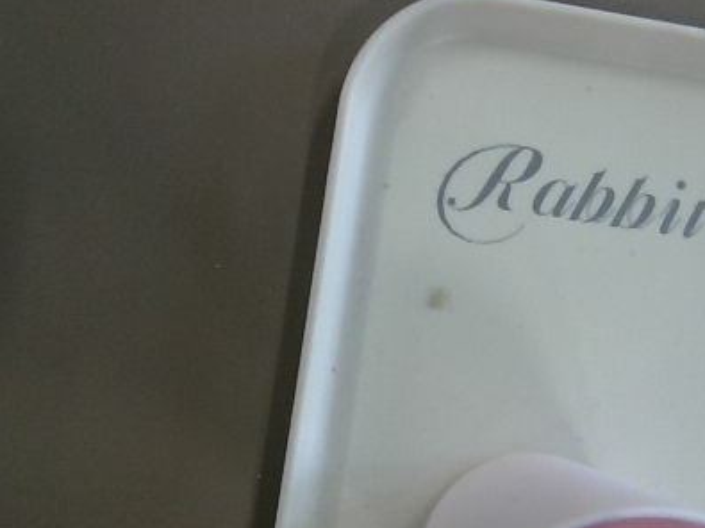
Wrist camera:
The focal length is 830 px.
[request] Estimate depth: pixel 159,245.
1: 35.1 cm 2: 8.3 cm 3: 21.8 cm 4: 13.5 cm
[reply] 3: 21.8 cm
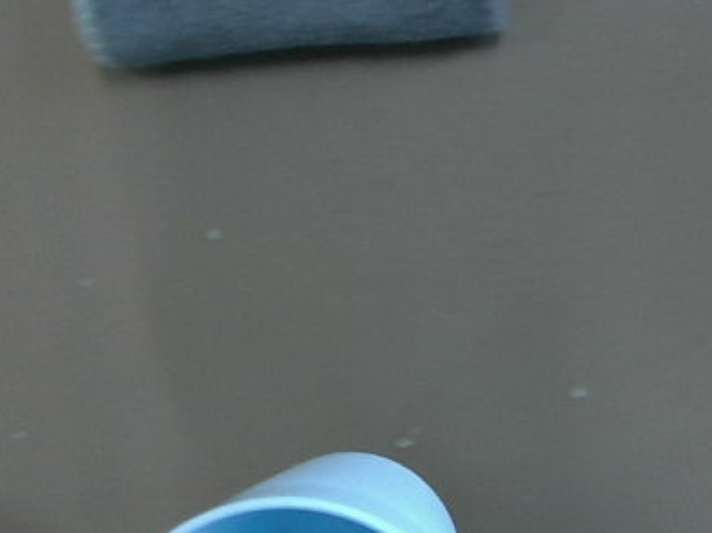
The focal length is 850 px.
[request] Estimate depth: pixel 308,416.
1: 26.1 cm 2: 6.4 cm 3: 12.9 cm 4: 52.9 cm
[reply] 1: 26.1 cm
